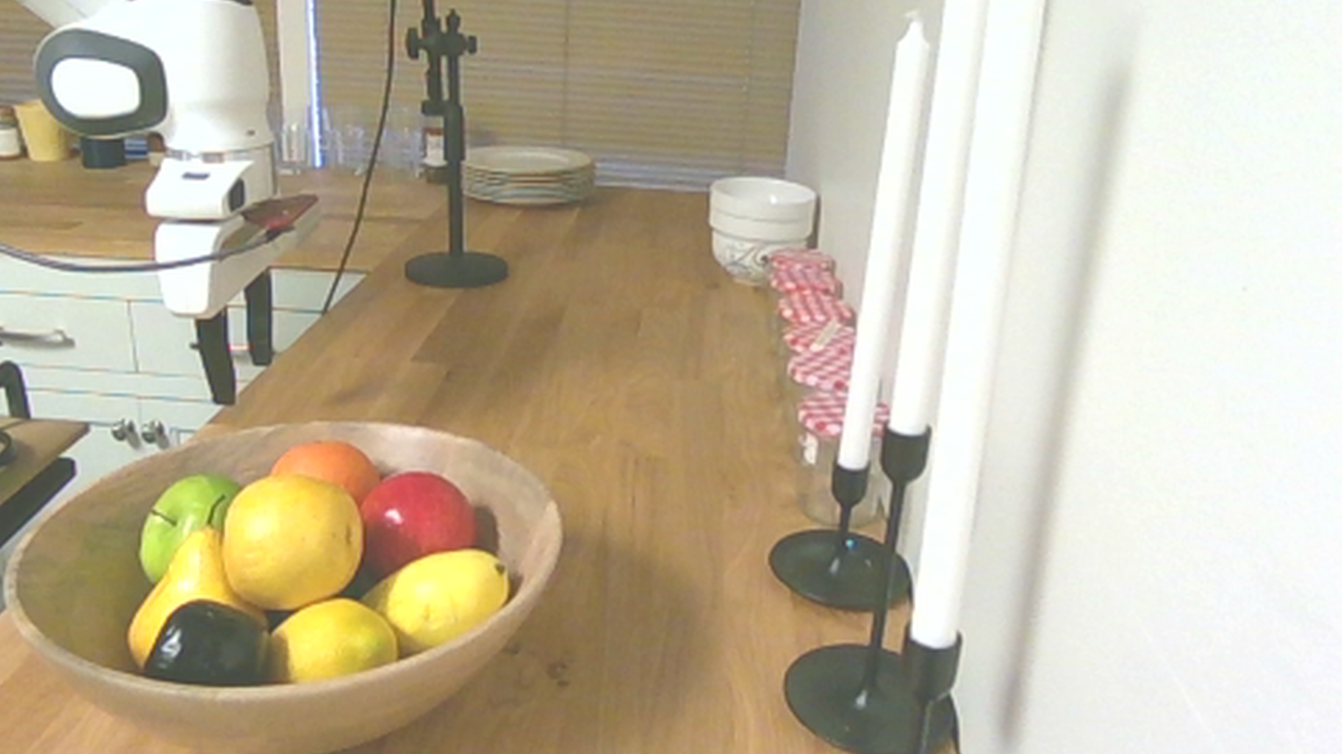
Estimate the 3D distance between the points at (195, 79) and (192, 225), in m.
0.115
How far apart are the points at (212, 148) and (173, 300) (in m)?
0.126
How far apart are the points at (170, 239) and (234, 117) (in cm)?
11.2
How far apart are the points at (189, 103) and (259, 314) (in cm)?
22.3
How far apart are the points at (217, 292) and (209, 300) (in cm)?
2.0
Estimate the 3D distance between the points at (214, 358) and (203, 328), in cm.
3.0
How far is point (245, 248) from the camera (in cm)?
93.4
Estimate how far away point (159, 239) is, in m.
0.848
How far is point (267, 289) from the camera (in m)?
1.011
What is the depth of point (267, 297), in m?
1.012
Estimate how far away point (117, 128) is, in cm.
86.3
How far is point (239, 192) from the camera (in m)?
0.876
